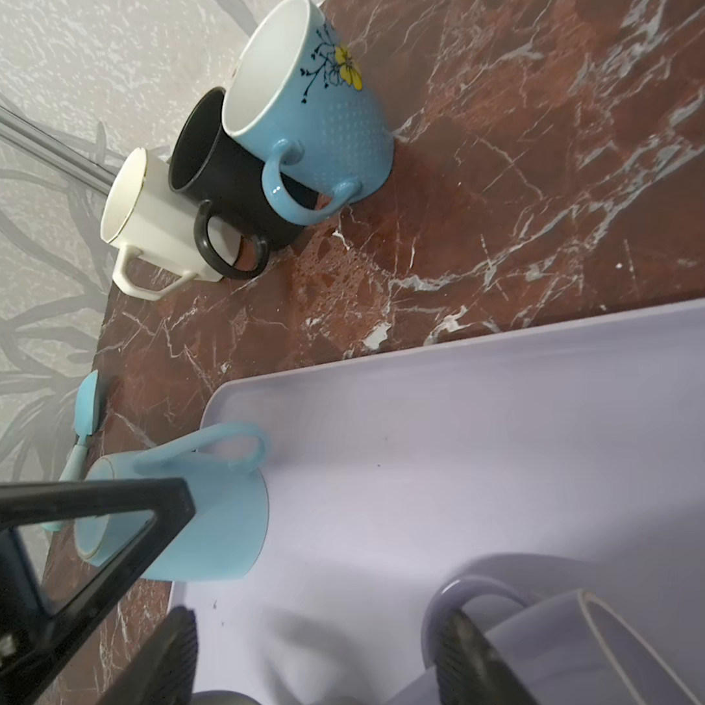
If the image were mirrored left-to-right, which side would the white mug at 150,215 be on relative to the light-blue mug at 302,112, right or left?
right
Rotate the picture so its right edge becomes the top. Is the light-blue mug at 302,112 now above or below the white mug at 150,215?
above
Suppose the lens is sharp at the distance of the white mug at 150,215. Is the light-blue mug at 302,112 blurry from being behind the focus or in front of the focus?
in front of the focus
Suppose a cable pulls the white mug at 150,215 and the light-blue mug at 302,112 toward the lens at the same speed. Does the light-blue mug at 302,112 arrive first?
yes
